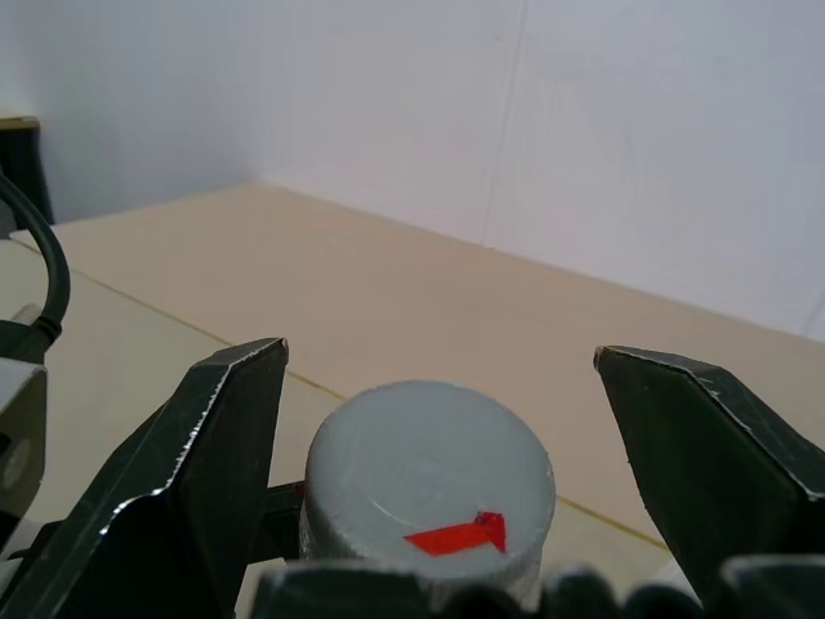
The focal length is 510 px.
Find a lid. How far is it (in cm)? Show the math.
Pixel: (426, 470)
Edges: (307, 460), (552, 518)
Apparent span = √((552 − 307)² + (518 − 460)²) = 252 px
Actual span ≈ 3.9 cm
Depth = focal length × actual span ÷ apparent span = 510 × 3.9 ÷ 252 = 7.9 cm
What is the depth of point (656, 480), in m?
0.082
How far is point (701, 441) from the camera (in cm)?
7.0
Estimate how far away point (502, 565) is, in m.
0.067
